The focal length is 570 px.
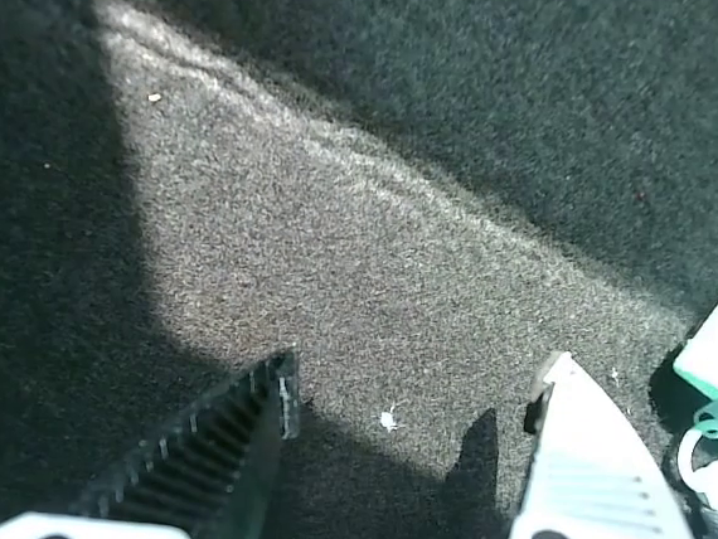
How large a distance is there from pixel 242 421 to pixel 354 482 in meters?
0.072

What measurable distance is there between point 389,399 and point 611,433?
7.7 centimetres

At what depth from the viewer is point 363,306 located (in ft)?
0.544

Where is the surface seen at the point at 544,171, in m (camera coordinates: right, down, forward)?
(0.054, -0.028, 0.169)

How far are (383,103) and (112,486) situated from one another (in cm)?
11.9

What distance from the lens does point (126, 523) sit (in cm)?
8.0

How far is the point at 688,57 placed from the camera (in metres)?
0.171

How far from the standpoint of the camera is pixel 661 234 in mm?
174

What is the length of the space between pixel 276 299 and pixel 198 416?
60 mm

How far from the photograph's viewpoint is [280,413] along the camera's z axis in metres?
0.126

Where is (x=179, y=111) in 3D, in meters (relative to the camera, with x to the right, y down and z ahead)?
(-0.048, -0.042, 0.155)

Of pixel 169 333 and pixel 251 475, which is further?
pixel 169 333

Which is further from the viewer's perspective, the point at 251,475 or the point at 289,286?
the point at 289,286

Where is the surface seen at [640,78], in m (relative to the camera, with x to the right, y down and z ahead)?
(0.081, -0.055, 0.170)

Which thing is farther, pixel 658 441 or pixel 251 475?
pixel 658 441

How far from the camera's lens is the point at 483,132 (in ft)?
0.545

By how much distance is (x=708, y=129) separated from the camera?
0.566 ft

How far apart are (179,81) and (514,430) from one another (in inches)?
5.50

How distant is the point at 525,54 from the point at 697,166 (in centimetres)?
6.2

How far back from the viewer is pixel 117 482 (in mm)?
87

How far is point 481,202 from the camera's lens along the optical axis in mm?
167
